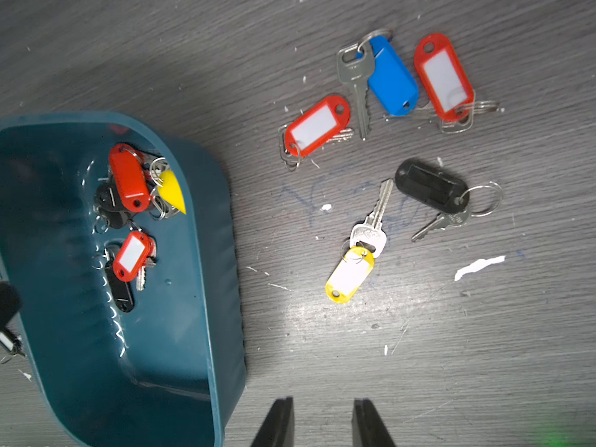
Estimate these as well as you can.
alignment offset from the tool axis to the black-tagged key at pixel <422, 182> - right by 58 mm; up by 38 mm
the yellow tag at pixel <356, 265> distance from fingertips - 126 mm
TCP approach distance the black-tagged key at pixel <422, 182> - 124 mm
